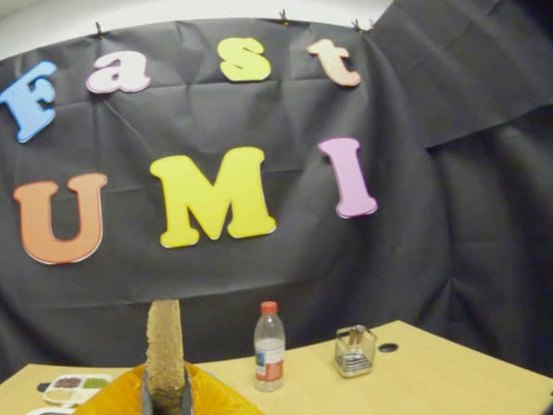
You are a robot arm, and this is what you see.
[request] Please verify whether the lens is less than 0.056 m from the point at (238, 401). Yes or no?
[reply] no
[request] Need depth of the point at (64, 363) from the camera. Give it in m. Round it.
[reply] approximately 0.64 m
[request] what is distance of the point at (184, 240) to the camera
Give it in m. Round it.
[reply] approximately 0.86 m
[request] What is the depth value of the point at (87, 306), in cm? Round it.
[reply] approximately 72 cm
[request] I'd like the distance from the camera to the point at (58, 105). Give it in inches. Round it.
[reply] approximately 32 in
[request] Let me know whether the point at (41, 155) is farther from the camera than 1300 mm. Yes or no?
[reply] no
